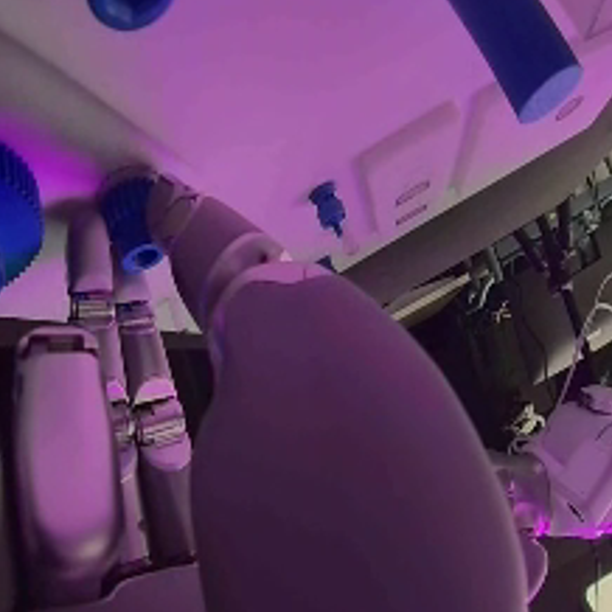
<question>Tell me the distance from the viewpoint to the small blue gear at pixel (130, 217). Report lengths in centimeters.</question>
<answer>10.9 cm.</answer>
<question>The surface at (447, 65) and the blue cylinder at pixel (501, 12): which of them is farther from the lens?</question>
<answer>The surface at (447, 65).</answer>
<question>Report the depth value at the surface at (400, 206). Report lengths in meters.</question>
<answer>0.236 m.</answer>
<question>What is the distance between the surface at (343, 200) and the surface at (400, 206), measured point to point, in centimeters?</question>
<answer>4.8 cm.</answer>
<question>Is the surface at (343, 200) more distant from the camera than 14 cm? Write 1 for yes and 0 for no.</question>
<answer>1</answer>
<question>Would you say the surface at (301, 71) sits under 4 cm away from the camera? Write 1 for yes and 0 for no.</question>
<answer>0</answer>
